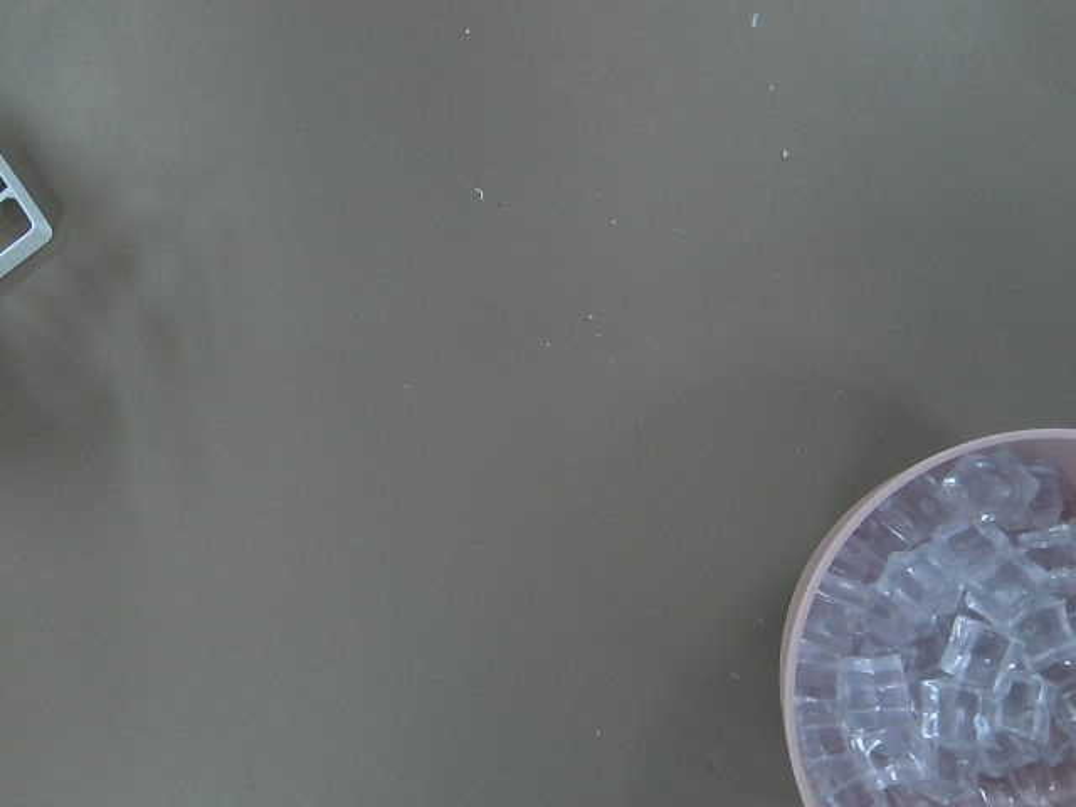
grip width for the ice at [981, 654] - 2.5 cm
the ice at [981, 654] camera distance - 30.8 cm
